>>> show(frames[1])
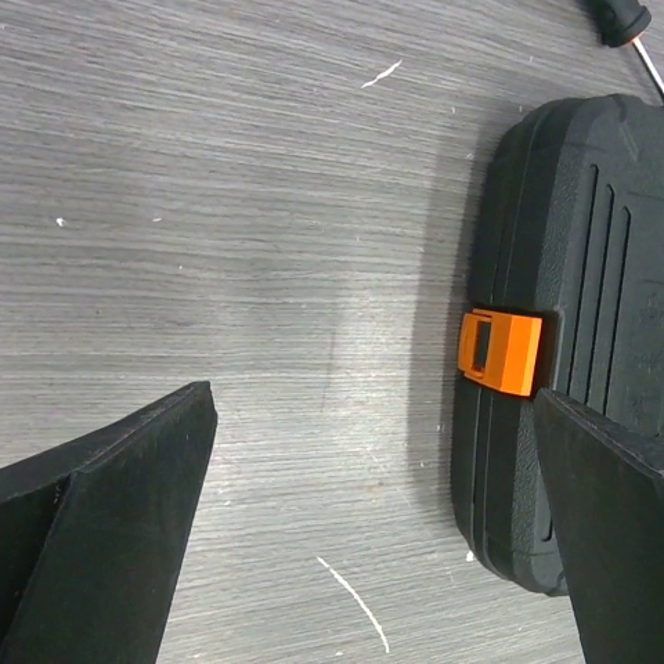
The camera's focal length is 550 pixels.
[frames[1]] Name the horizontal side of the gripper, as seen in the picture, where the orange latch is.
right

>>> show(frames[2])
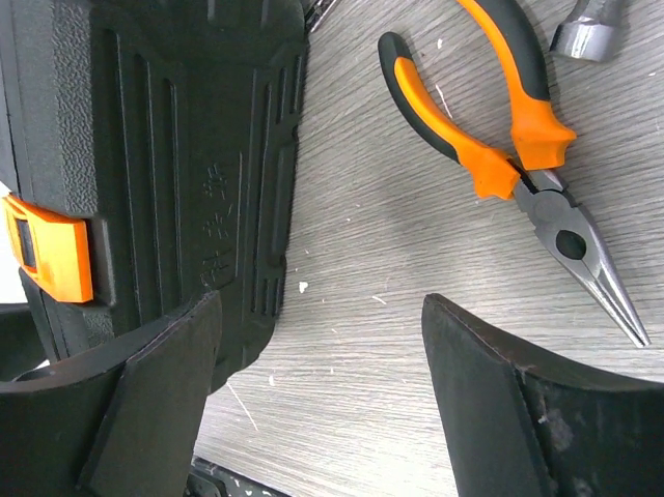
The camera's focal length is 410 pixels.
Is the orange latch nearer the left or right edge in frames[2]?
left

